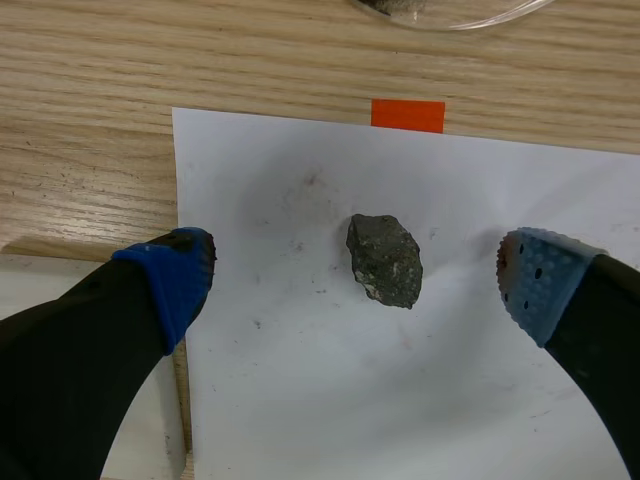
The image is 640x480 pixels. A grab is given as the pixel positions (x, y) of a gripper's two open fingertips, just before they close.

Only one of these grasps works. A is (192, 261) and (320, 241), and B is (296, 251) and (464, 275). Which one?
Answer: B

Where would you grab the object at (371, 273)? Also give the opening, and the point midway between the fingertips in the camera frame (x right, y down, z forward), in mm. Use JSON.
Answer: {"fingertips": [[316, 264], [455, 248]], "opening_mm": 43, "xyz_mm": [19, 3, 122]}

